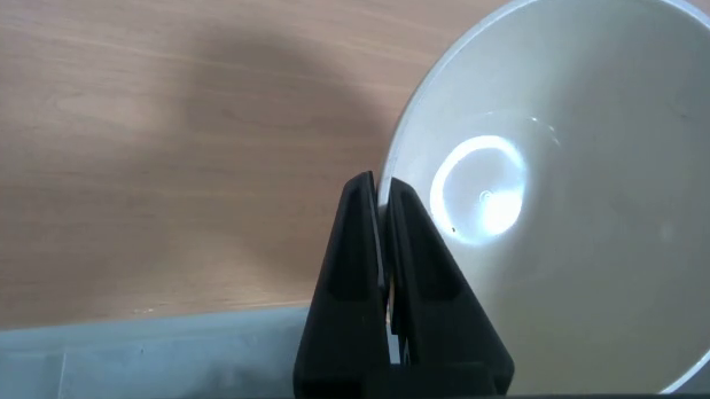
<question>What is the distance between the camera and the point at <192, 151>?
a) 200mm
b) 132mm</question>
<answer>a</answer>
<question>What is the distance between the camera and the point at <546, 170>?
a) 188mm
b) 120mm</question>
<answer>a</answer>
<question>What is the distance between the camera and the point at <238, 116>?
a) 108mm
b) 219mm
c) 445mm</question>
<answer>b</answer>
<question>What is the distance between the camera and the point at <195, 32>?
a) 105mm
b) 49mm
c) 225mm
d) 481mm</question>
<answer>c</answer>
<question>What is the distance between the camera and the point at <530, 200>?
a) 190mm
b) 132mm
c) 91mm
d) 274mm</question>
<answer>a</answer>
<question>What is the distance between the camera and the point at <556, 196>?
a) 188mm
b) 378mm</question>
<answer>a</answer>
